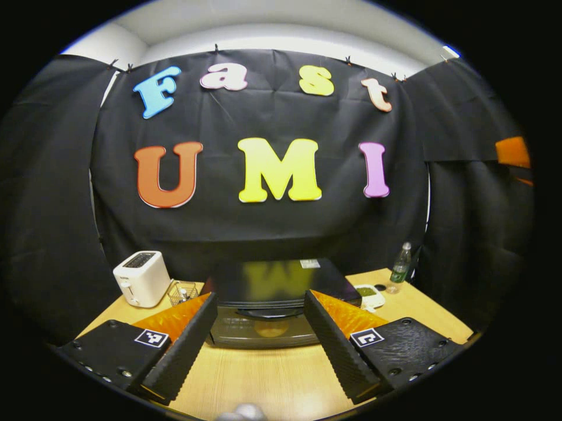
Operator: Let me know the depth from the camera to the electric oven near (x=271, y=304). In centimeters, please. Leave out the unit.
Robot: 27.9
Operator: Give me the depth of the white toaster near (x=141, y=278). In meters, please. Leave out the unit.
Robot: 0.374
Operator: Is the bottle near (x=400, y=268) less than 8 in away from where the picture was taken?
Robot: No.
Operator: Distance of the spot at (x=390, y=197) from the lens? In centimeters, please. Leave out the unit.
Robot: 76.9
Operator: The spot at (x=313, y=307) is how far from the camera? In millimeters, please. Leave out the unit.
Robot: 117
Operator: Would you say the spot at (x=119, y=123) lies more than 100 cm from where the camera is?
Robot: No.
